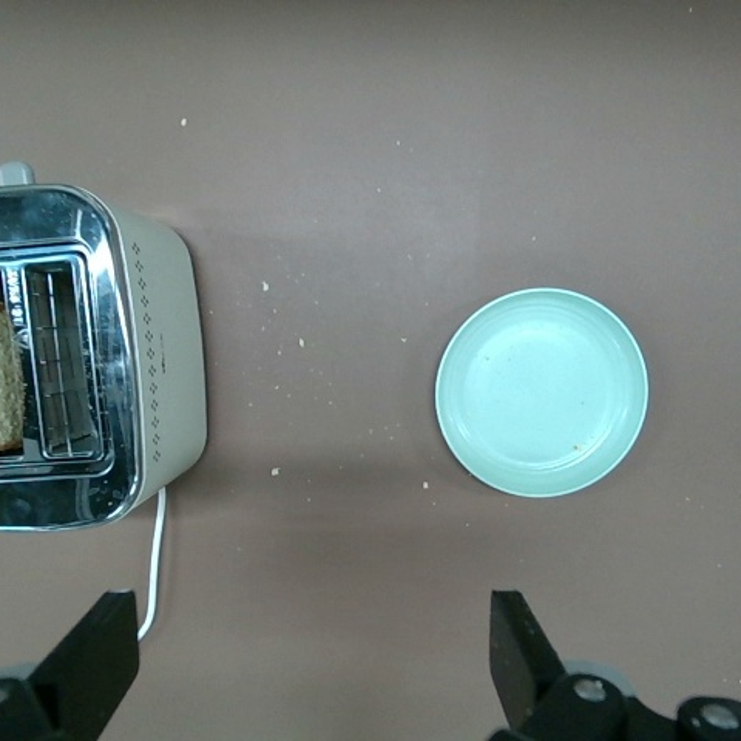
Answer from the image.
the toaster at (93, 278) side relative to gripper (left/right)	left
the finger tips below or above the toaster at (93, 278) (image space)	below
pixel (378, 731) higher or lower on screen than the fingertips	lower
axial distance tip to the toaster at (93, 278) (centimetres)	25.7
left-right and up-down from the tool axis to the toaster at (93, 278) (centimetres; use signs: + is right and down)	-17.0, -10.8
